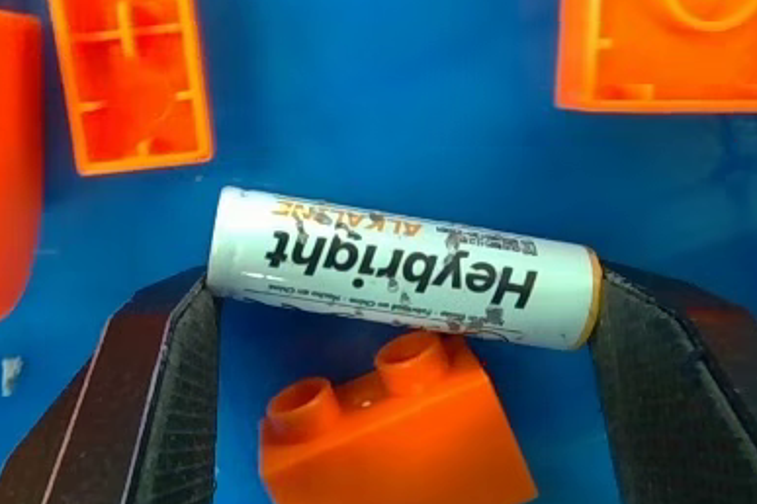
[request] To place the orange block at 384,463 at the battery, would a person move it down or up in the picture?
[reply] up
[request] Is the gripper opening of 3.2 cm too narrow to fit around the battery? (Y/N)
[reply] N
